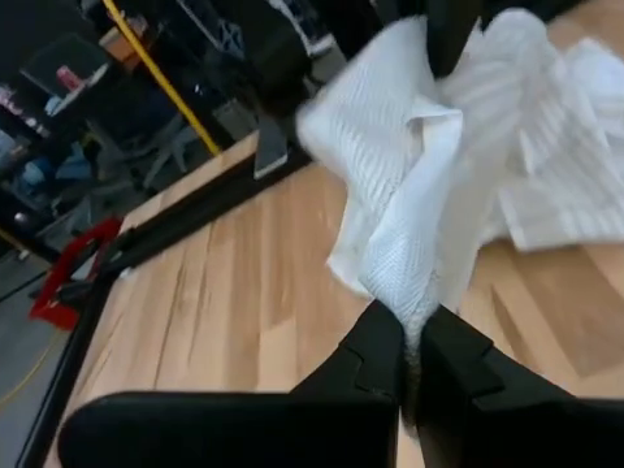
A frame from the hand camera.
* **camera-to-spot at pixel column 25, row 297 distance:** 3.27 m
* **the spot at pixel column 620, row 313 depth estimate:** 0.22 m
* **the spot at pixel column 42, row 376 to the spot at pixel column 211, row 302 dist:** 2.34 m
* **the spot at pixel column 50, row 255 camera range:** 2.70 m
